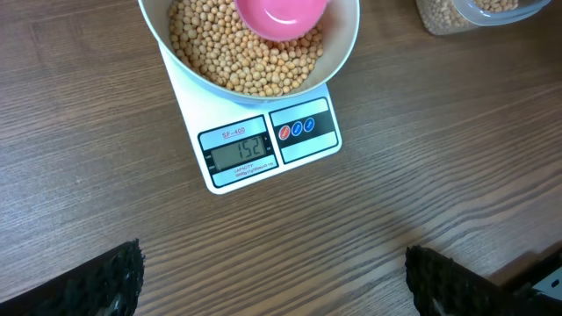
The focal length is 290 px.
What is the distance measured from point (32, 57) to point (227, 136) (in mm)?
187

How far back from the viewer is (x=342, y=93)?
0.338 meters

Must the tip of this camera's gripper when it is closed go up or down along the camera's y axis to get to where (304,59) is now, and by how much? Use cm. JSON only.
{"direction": "up", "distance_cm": 12.6}

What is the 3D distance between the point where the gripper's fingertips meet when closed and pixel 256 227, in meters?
0.205

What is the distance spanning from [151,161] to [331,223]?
0.199m

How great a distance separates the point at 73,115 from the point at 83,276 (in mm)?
247

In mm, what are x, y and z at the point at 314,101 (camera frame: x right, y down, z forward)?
(34, -61, 304)

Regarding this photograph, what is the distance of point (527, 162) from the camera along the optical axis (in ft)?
1.362

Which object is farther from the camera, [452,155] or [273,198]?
[452,155]

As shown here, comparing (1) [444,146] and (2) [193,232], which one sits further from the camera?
(1) [444,146]

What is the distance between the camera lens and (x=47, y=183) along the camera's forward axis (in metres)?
0.247

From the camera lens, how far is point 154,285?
26.3 centimetres

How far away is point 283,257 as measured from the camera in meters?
0.300

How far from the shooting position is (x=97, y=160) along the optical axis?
0.853 ft

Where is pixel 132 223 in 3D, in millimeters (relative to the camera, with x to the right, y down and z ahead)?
(-140, 60, 263)

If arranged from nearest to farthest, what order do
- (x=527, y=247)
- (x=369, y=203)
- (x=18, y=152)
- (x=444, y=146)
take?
(x=18, y=152)
(x=369, y=203)
(x=444, y=146)
(x=527, y=247)

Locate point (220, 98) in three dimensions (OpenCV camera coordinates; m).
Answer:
(-0.059, -0.058, 0.273)

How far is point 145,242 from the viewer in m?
0.265

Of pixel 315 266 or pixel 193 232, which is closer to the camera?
pixel 193 232

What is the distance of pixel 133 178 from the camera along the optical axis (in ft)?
0.876

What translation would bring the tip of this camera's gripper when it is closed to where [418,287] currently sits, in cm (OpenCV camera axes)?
(4.7, 1.0, 0.1)

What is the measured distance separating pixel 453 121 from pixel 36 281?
1.599 ft

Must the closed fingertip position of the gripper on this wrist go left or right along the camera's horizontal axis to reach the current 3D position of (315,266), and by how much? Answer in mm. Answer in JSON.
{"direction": "right", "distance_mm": 37}

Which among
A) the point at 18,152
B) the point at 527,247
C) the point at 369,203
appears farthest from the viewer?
the point at 527,247

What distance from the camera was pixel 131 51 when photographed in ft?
0.908

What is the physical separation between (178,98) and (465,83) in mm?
379

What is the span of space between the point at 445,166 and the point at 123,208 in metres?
0.379
